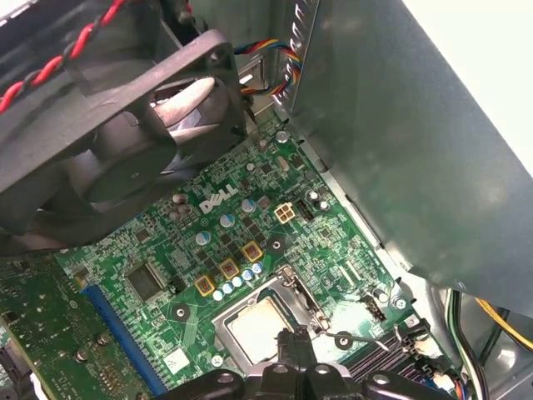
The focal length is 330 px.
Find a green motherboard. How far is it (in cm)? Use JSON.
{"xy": [189, 274], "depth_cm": 21.2}
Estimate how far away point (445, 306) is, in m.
0.208
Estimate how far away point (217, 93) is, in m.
0.130
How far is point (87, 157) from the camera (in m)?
0.099
